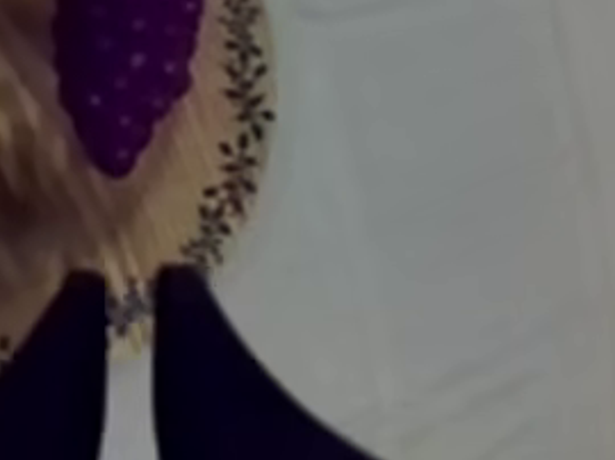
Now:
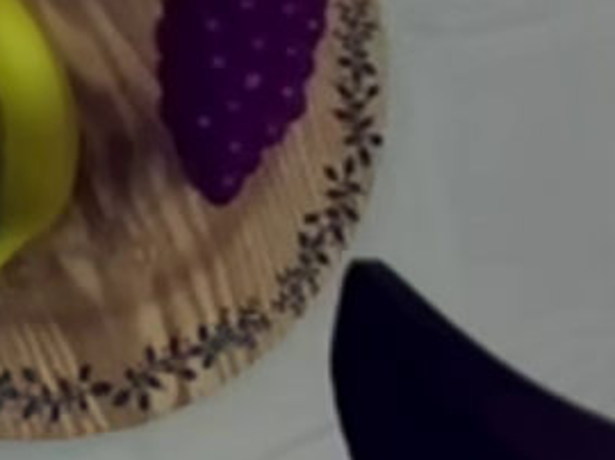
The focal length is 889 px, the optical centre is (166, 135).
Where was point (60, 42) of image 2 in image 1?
out of view
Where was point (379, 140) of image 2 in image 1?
[270, 115]
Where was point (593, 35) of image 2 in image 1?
[482, 11]
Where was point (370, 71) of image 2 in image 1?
[256, 52]
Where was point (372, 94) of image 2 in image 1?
[260, 73]
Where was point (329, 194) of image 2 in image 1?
[225, 168]
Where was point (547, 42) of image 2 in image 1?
[435, 20]
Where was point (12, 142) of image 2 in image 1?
out of view
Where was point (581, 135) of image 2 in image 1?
[479, 107]
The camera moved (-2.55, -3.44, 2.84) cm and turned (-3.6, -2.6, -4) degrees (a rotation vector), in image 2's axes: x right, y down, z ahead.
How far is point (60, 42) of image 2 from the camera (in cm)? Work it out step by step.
Match in image 1: out of view, so can't triangulate
Depth ~ 35.8 cm
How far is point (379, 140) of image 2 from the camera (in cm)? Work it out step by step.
Match in image 1: (270, 115)
Lens distortion: small
With the camera's turn undone = (270, 115) rotated by (3.6, 2.6, 4) degrees = (315, 67)
Shift in y = 67 - 140 = -73 px
Pixels from centre = 67 - 135 = -68 px
Depth = (focal length * move down - pixels from centre * move ahead) / shift = (889 * (-3.44) - (-68) * 2.84) / (-73) = (-3058.16 - (-193.12)) / (-73) = -2865.04 / (-73) = 39.2 cm
